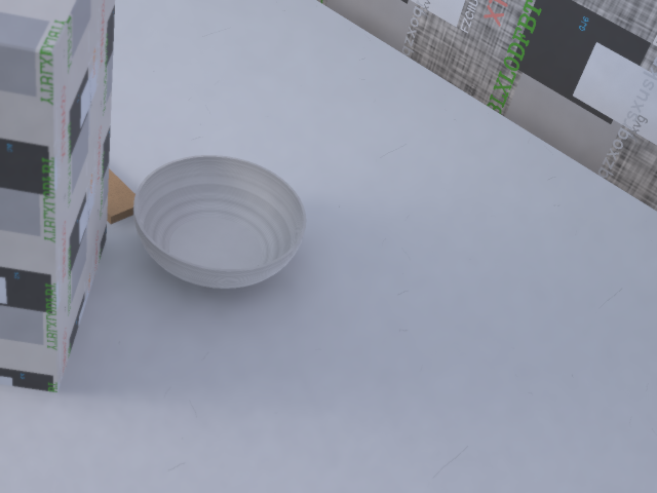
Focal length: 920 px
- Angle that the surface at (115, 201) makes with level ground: 0 degrees
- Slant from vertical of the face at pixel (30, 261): 0 degrees
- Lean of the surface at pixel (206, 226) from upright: 90 degrees
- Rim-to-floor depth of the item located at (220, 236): 3.3 centimeters
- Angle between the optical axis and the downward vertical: 48 degrees
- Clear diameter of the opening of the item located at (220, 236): 10.1 centimeters
